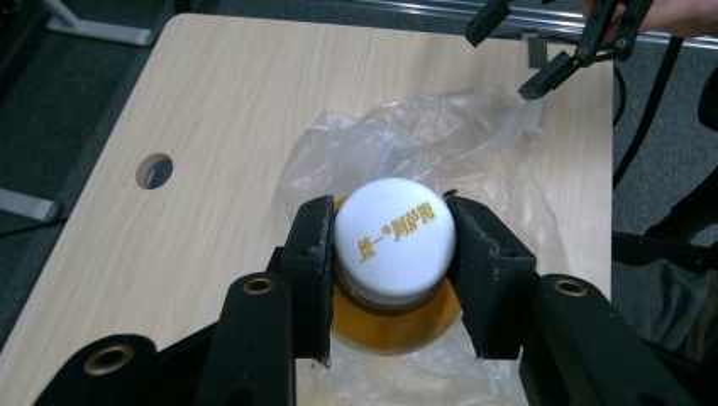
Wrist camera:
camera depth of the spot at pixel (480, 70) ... 442 mm
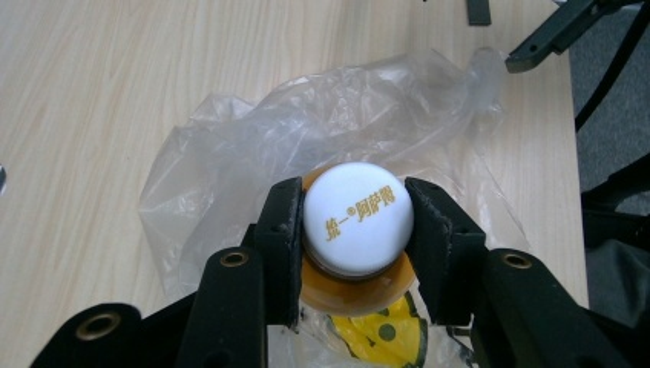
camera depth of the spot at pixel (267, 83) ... 309 mm
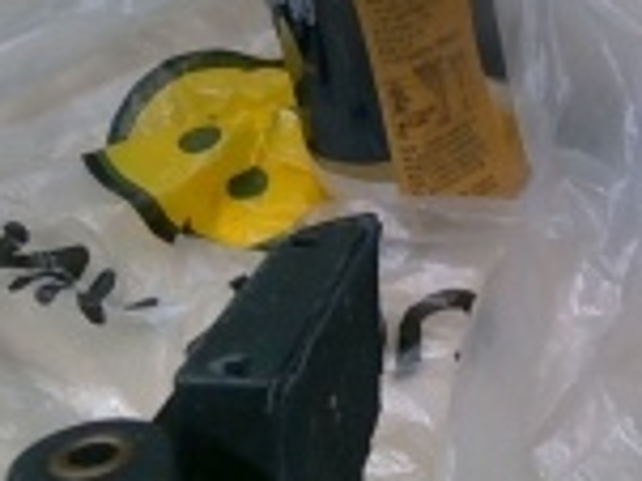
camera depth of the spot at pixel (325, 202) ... 255 mm
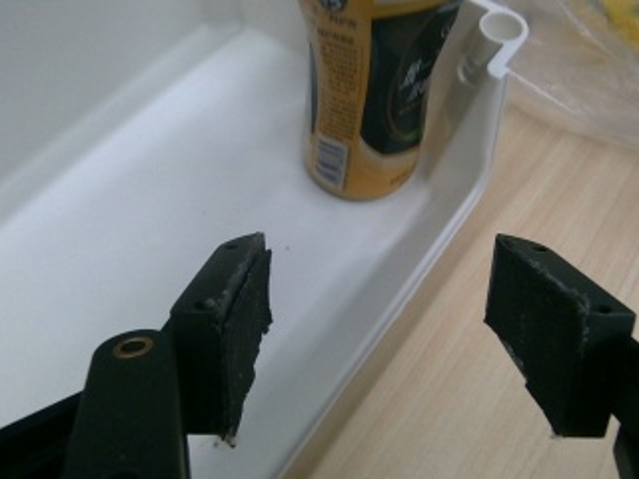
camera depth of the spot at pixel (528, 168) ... 231 mm
